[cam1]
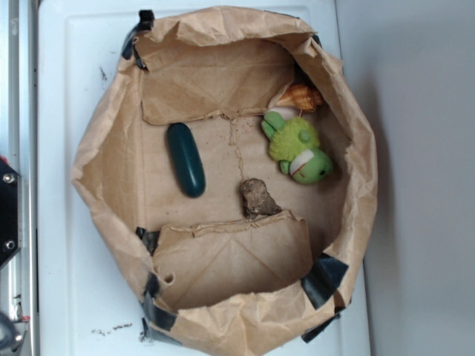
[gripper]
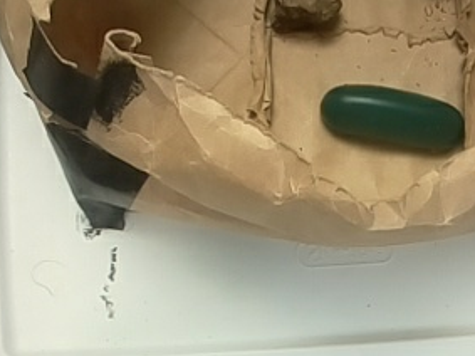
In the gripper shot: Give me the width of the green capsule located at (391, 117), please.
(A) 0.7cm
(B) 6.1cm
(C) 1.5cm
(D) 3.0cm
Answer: (D)
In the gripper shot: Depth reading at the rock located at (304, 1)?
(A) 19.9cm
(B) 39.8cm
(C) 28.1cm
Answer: (C)
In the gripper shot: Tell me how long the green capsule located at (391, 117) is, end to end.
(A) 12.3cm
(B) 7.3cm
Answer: (B)
